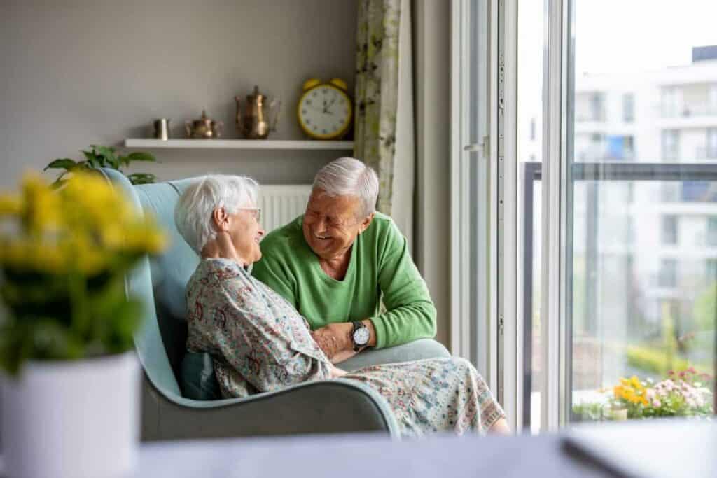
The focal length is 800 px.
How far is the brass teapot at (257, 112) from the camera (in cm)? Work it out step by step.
Opposite edges: (256, 86), (256, 139)
Physical size ≈ 29.3 cm
Size in the image = 139 − 86 = 53 px
Depth = focal length × physical size ÷ size in the image = 800 × 29.3 ÷ 53 = 442.3 cm
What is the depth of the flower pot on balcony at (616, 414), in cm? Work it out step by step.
Opposite edges: (607, 414), (627, 414)
Physical size ≈ 5.7 cm
Size in the image = 627 − 607 = 20 px
Depth = focal length × physical size ÷ size in the image = 800 × 5.7 ÷ 20 = 228.0 cm
